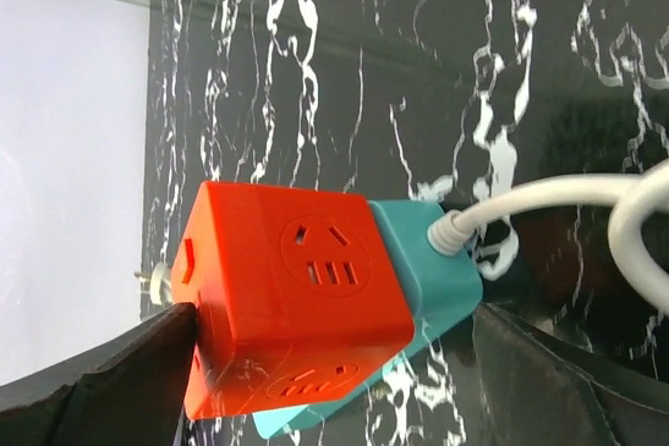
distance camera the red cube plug The z-distance from the camera to the red cube plug is 5.2 in.
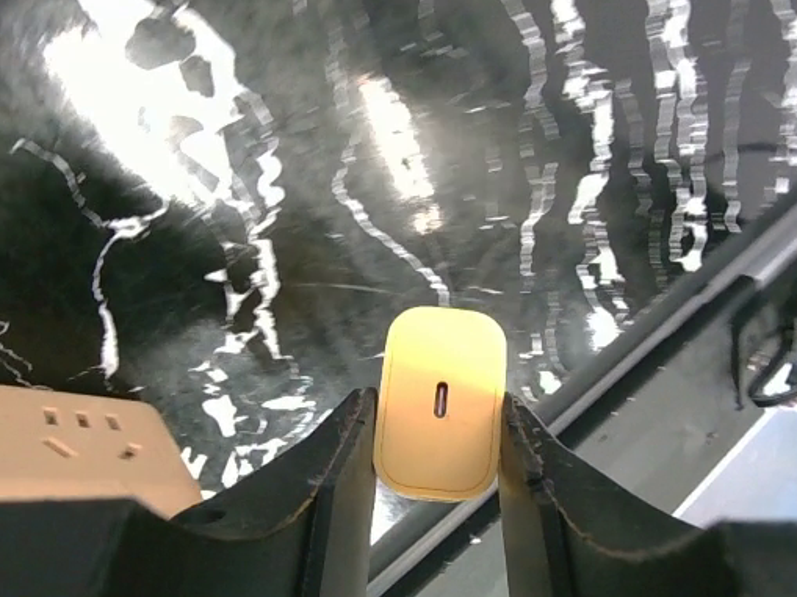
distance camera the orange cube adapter The z-distance from the camera to the orange cube adapter is 5.3 in.
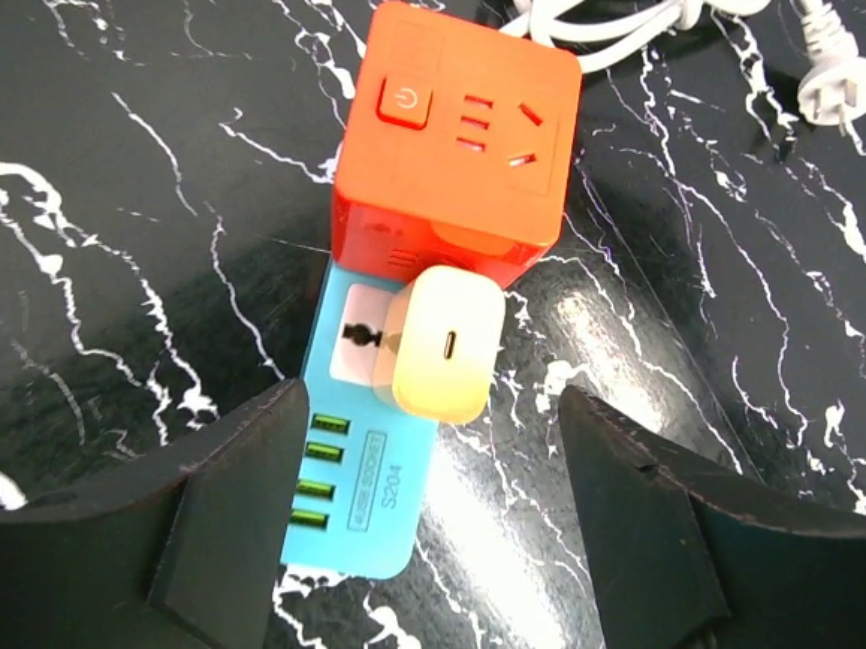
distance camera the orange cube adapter The z-distance from the camera to the orange cube adapter is 5.8 in.
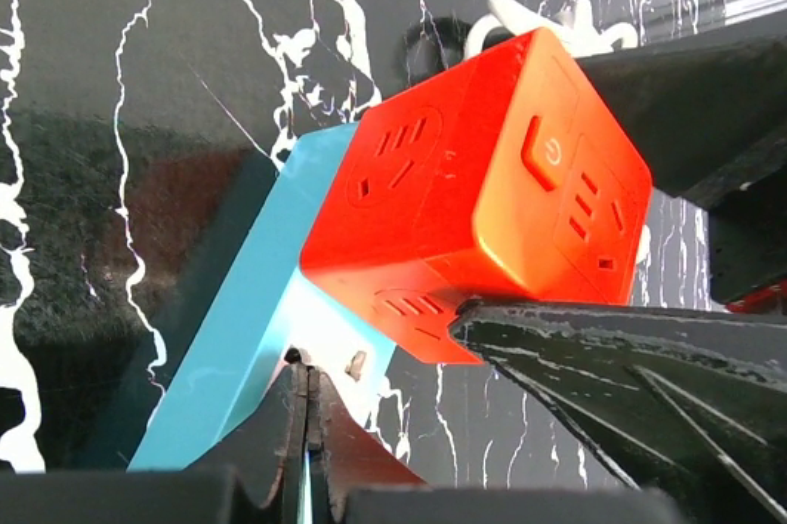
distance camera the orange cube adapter The z-distance from the camera to the orange cube adapter is 4.4 in.
